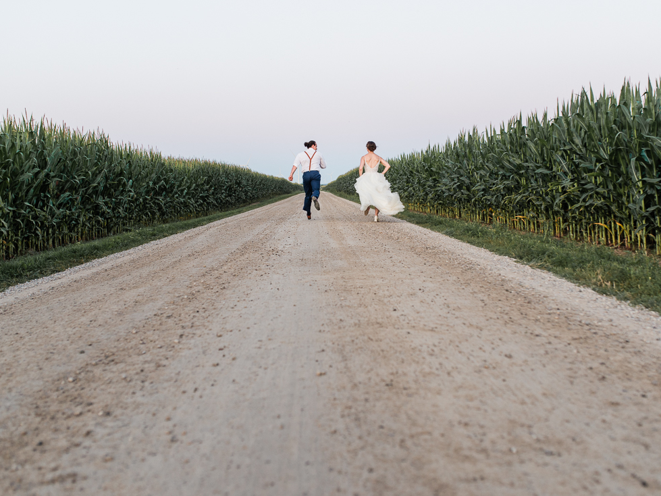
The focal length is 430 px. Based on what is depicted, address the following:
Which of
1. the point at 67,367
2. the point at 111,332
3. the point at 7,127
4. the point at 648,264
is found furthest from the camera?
the point at 7,127

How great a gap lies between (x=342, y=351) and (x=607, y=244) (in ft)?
23.4

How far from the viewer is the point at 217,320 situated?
3.97 m

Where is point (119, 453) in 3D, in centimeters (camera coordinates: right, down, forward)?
(-101, 98, 205)

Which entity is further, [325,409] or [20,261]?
[20,261]

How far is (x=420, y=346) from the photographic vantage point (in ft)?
10.6

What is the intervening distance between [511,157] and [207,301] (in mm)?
8908

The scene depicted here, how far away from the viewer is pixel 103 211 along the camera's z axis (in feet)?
42.6

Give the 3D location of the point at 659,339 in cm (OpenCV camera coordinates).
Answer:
(259, 72, 341)

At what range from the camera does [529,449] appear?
199 cm

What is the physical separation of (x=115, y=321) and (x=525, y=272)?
5.05 meters

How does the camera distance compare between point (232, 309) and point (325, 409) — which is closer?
point (325, 409)

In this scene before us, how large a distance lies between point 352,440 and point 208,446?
2.27ft

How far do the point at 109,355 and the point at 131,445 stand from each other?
1356mm

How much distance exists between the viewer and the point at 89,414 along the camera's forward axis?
7.94 ft

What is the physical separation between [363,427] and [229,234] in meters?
9.84

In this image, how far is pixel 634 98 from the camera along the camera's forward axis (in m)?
7.59

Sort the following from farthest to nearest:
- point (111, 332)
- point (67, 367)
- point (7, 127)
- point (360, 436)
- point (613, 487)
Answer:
point (7, 127), point (111, 332), point (67, 367), point (360, 436), point (613, 487)

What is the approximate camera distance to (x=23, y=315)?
453cm

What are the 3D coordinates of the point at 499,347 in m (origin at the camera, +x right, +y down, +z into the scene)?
(1.24, 0.73, 3.17)

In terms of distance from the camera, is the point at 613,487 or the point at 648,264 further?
the point at 648,264

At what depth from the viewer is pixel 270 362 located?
3.01m

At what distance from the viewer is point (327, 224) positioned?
41.5 feet
